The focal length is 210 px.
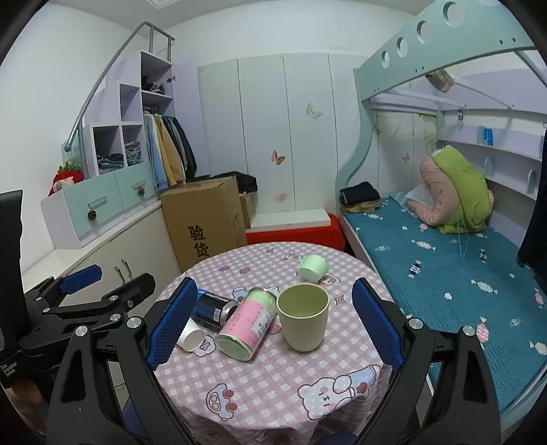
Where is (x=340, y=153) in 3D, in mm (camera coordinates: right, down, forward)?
(597, -610, 1727)

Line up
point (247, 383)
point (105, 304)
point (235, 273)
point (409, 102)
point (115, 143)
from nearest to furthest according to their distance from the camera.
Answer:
point (105, 304) < point (247, 383) < point (235, 273) < point (115, 143) < point (409, 102)

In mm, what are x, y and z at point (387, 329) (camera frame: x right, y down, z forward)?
(47, 43, 69)

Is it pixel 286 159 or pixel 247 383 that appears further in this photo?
pixel 286 159

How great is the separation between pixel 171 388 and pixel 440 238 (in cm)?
150.4

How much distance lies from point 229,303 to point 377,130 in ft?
6.159

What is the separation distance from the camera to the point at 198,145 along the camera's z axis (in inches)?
67.50

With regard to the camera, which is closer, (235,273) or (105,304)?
(105,304)

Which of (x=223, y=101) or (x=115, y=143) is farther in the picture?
(x=223, y=101)

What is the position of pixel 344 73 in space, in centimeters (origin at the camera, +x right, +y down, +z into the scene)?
(62.9, -131.8, 144.6)

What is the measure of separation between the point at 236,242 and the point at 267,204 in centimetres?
69.7

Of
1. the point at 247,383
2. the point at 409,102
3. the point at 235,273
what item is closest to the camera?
the point at 247,383

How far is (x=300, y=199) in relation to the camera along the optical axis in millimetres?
1909

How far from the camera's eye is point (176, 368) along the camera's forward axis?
0.938 feet

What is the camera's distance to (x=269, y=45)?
1395 mm

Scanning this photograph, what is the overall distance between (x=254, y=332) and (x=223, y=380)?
0.104 metres

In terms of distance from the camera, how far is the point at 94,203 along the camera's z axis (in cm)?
78.0

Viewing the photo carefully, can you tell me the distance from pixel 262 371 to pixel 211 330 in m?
0.147

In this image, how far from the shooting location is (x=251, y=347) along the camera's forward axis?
0.291 m

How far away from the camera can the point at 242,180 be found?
64.74 inches

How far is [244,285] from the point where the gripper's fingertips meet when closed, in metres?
0.415

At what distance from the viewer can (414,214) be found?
1415mm

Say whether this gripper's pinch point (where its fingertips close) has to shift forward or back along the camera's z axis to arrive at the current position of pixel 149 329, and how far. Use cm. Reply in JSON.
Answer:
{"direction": "back", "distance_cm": 6.2}

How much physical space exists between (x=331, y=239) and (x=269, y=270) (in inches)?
44.95

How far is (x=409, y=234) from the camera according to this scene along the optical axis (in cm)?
116.7

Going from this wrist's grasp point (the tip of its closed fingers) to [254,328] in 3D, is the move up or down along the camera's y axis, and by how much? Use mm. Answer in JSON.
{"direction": "down", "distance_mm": 136}

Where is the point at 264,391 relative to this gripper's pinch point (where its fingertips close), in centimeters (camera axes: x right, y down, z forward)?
(-1.5, 22.1, 11.8)
